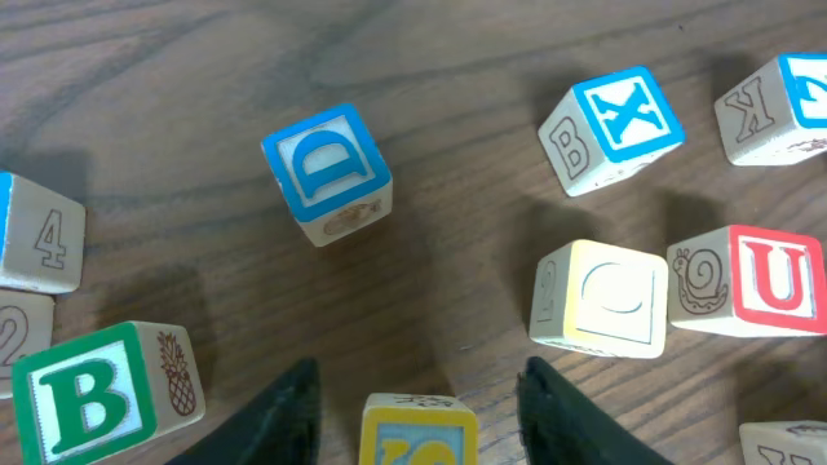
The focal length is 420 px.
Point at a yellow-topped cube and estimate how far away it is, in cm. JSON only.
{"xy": [420, 428], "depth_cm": 10.6}
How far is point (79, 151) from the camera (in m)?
0.149
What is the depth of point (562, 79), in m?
0.173
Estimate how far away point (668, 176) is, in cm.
16.6
